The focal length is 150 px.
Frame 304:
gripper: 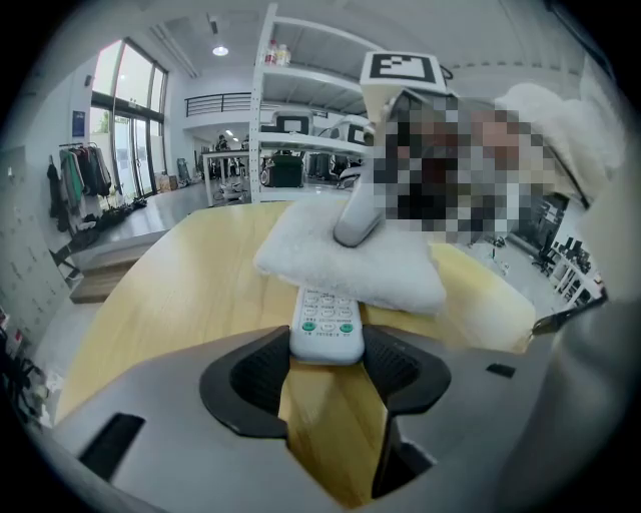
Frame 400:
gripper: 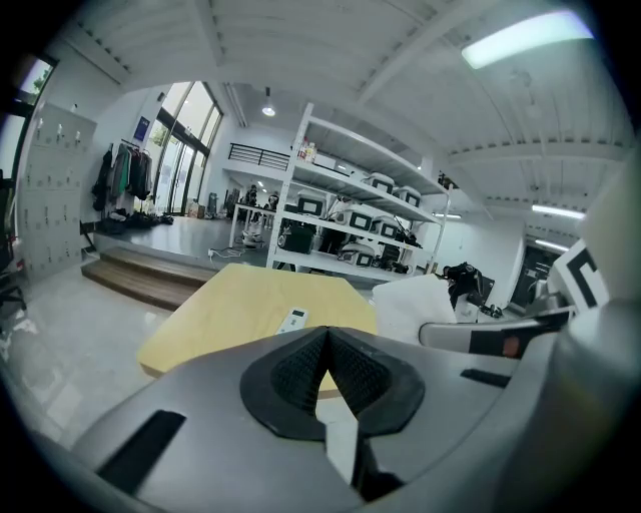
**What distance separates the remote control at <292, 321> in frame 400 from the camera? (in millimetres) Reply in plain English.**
Looks like 342 millimeters.

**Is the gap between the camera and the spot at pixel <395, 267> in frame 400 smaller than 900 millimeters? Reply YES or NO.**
NO

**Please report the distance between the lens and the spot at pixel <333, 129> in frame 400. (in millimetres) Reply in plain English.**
I'd say 1058 millimeters.

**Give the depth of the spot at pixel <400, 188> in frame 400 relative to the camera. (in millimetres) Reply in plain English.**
Maybe 1574 millimeters.

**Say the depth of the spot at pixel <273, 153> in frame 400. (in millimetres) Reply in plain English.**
Around 6296 millimeters.

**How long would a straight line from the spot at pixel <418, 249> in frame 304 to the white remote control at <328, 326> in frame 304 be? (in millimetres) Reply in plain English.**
Straight line: 96 millimeters.

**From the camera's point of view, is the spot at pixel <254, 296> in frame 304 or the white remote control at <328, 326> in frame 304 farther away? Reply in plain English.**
The spot at pixel <254, 296> in frame 304 lies farther out.

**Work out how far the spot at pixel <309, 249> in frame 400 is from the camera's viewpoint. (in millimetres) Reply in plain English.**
About 1543 millimeters.

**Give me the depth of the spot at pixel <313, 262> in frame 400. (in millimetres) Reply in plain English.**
It's about 1358 millimeters away.

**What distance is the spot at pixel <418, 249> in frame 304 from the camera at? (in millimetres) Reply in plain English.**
Its depth is about 117 millimeters.

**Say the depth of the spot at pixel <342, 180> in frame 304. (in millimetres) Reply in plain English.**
I'd say 1346 millimeters.

